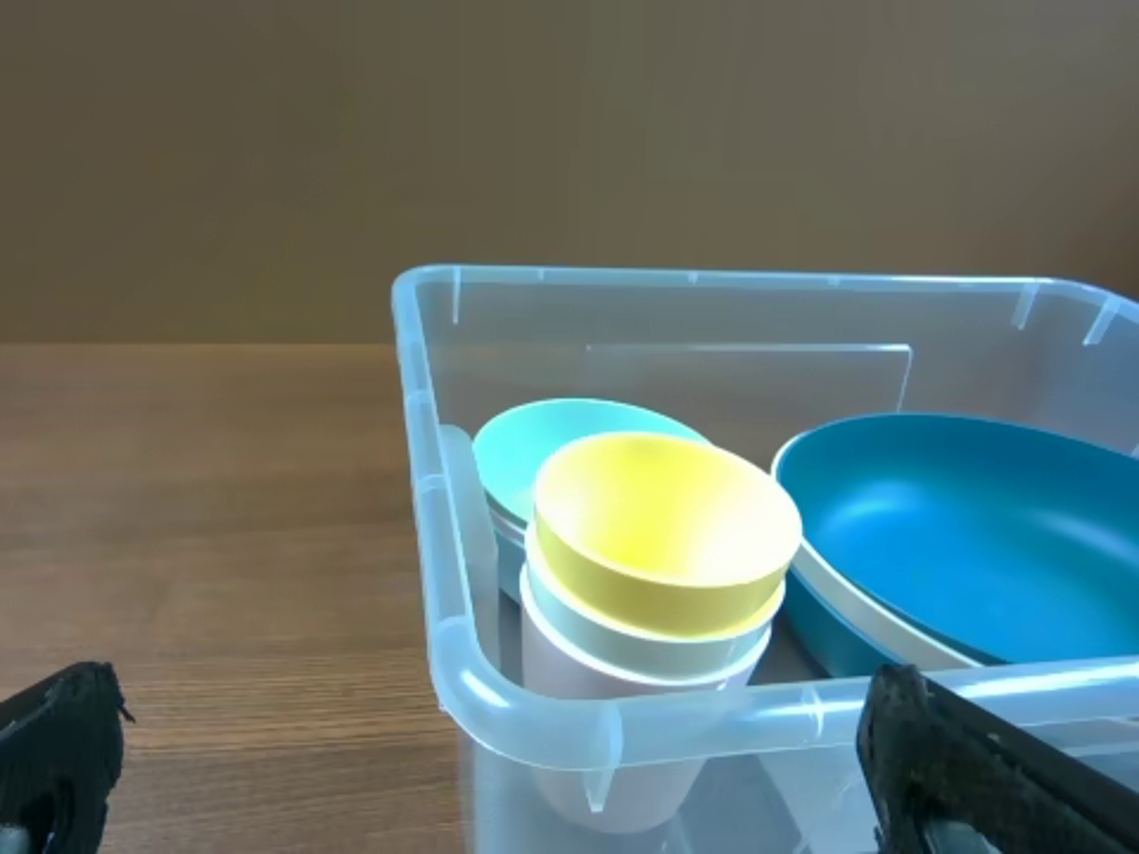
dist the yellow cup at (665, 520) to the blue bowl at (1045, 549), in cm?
25 centimeters
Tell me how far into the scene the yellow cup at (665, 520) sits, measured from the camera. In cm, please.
23 centimeters
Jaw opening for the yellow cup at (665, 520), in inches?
3 inches
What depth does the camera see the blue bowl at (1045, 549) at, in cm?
36 centimeters
